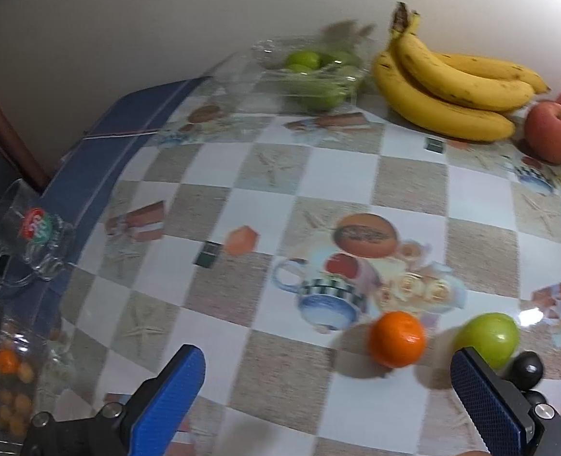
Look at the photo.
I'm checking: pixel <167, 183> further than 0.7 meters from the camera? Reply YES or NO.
NO
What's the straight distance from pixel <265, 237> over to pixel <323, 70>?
approx. 20.9 centimeters
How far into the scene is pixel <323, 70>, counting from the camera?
approx. 31.0 centimeters
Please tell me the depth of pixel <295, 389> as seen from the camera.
approx. 17.9 centimeters
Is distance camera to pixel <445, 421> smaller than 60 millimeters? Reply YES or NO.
NO
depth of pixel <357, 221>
approx. 23.9 centimeters
